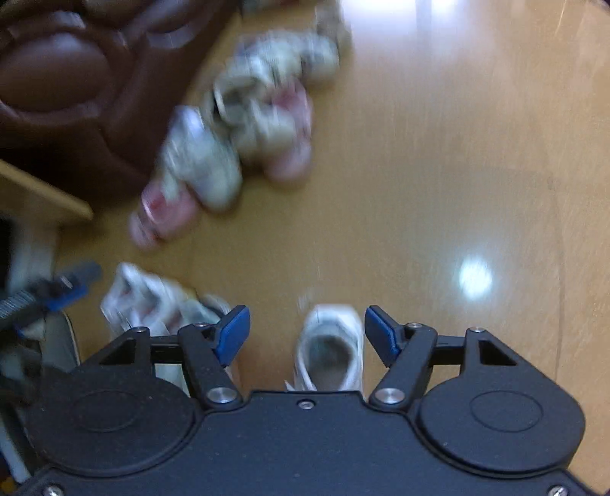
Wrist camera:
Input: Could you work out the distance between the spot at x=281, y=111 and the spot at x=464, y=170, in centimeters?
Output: Approximately 24.1 cm.
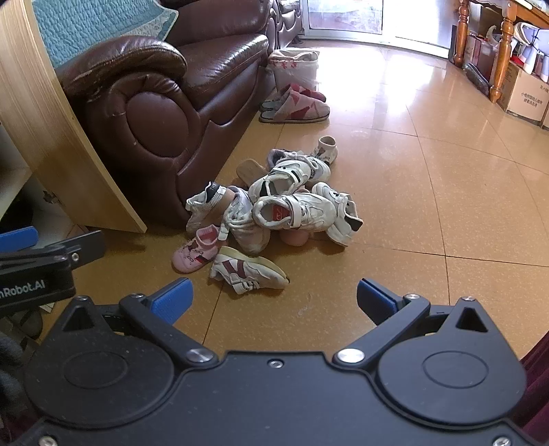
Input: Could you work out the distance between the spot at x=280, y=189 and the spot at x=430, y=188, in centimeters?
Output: Approximately 47.4 cm.
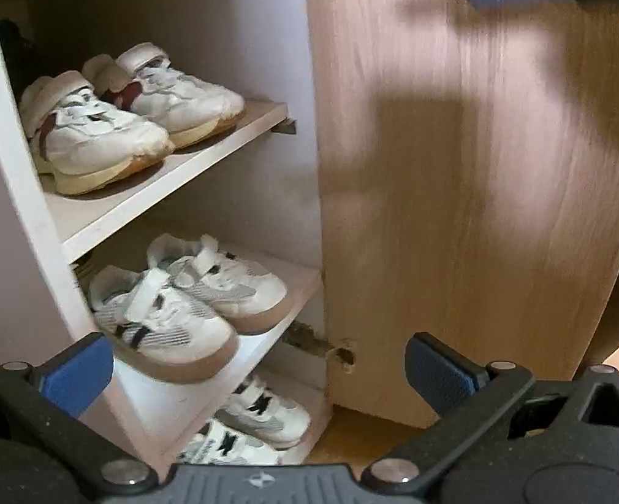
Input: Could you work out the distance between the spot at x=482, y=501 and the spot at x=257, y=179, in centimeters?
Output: Approximately 42.4 cm.
